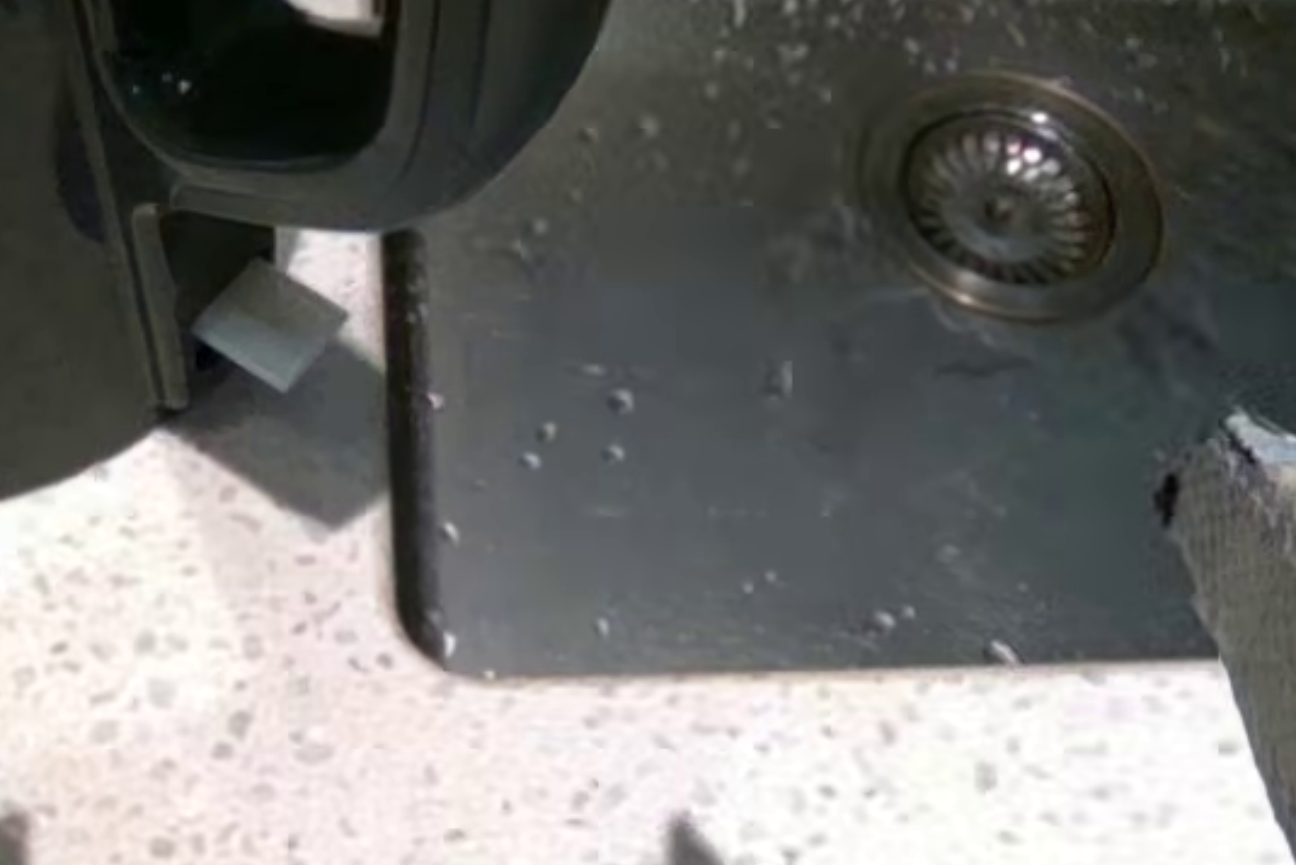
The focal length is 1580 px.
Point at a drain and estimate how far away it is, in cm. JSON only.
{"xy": [1008, 180], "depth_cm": 59.7}
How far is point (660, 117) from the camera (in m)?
0.591
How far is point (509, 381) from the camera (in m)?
0.541
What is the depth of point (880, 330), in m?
0.565
